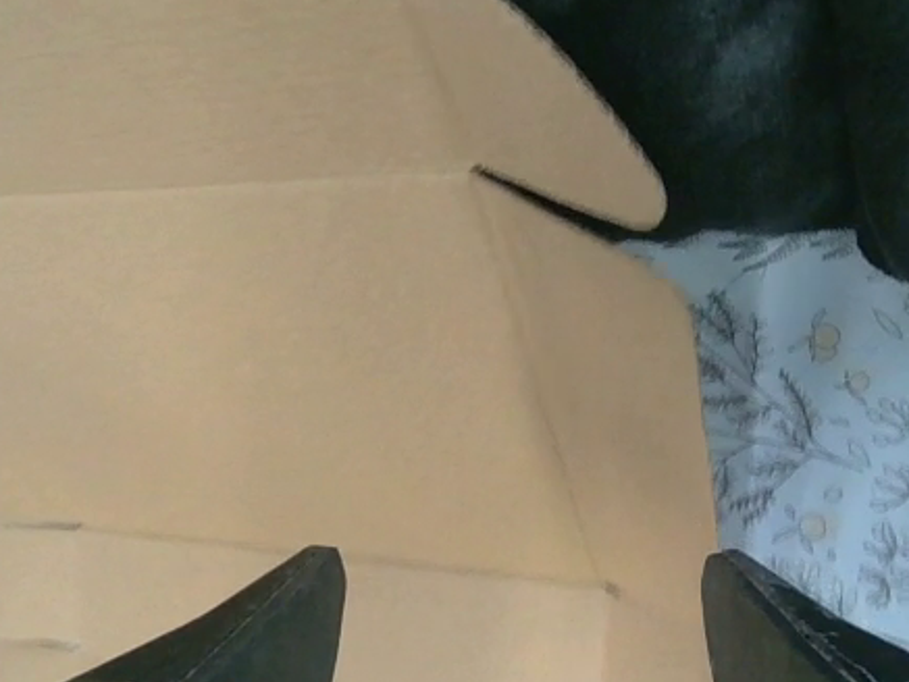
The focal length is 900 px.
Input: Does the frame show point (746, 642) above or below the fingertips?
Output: below
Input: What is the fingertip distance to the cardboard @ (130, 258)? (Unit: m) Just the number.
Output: 0.167
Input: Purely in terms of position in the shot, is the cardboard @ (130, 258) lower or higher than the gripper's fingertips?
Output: higher
